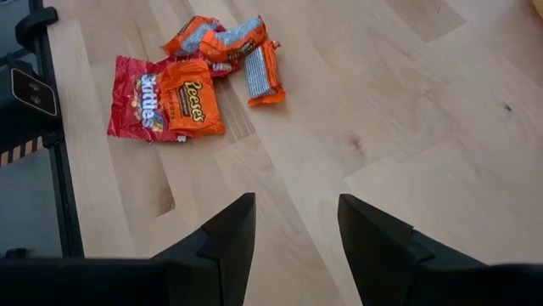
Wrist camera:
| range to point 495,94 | 0.237 m. |
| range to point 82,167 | 0.269 m. |
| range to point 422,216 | 0.213 m. |
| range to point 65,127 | 0.289 m. |
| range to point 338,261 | 0.211 m. |
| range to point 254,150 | 0.251 m. |
